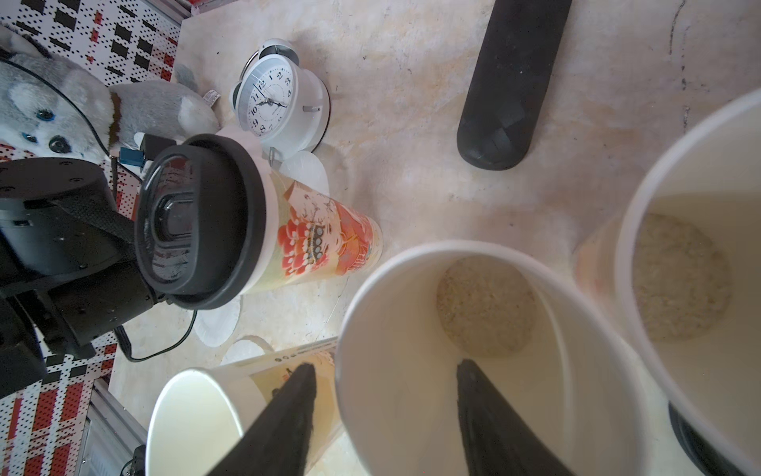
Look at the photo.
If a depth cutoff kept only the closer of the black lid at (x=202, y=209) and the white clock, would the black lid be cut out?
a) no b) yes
a)

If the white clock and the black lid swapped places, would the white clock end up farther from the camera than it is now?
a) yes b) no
b)

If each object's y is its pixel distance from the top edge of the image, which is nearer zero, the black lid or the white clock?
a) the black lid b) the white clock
b)

